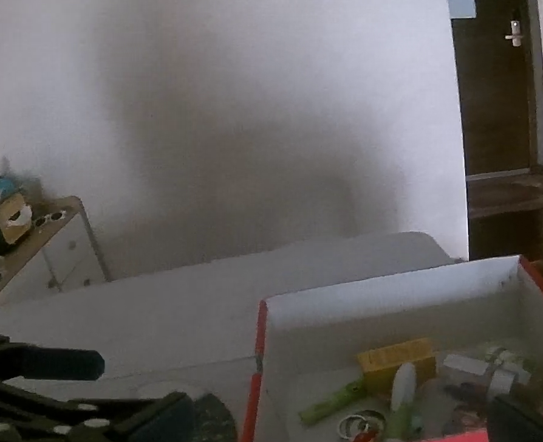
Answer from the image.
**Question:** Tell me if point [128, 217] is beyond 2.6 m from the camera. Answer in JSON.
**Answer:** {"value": false}

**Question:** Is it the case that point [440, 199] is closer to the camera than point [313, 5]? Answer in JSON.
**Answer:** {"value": false}

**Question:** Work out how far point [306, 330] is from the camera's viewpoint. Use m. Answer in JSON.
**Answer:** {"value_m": 0.46}

